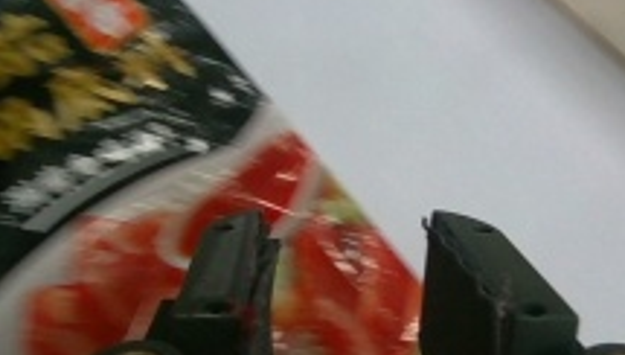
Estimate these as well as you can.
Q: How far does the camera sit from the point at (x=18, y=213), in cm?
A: 13 cm
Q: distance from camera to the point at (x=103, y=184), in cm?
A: 14 cm
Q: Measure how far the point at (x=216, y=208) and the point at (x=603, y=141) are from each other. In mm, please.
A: 159 mm
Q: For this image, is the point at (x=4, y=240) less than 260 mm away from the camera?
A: Yes
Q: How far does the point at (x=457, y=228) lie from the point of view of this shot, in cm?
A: 10 cm
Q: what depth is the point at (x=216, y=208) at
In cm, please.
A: 14 cm
